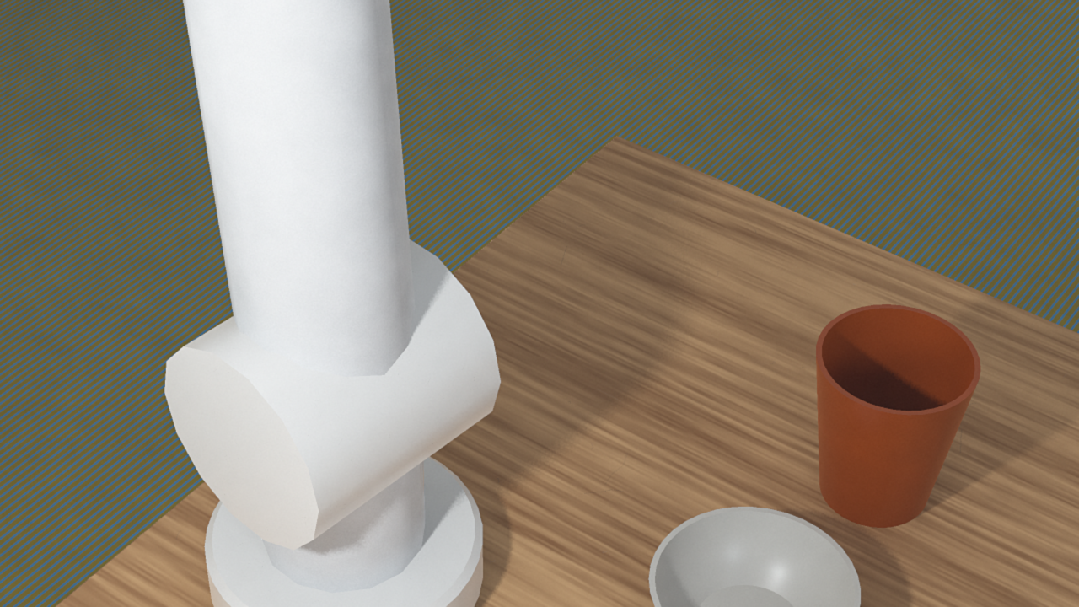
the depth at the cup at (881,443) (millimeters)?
980 mm
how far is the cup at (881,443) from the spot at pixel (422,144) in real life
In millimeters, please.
1887 mm
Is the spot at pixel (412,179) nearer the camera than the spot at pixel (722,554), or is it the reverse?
the spot at pixel (722,554)
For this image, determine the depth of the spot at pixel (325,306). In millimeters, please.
831 mm
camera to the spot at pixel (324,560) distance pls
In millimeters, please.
932 mm
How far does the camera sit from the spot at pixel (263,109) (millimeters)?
768 mm
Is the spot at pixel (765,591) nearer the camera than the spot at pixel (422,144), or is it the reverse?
the spot at pixel (765,591)
